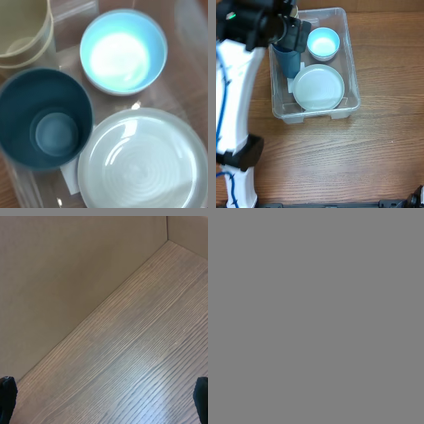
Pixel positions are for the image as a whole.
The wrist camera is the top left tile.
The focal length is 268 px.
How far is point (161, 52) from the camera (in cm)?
37.6
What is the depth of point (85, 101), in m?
0.26
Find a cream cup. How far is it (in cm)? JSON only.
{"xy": [3, 15], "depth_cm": 31.1}
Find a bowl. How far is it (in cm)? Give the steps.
Location: (122, 49)
Edge pixels: (80, 52), (167, 52)
Size in pixels = 167 - 80 = 87 px
Real size: about 12.2 cm
Depth = focal length * real size / size in pixels = 268 * 12.2 / 87 = 37.6 cm
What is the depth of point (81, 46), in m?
0.38
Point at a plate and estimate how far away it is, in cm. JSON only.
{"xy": [143, 175], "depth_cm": 40.1}
